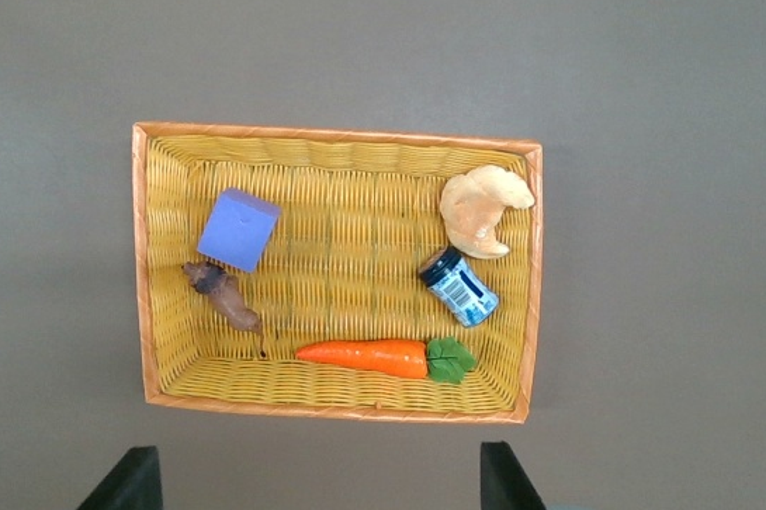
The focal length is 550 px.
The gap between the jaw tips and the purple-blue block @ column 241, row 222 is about 38.0 cm.
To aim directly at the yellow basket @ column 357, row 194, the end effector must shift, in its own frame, up.
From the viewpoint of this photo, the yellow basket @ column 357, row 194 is 57.2 cm away.
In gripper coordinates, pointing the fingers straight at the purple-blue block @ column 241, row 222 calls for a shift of 9.8 cm left and 4.8 cm up.
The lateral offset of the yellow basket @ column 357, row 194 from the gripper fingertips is 1.3 cm right.
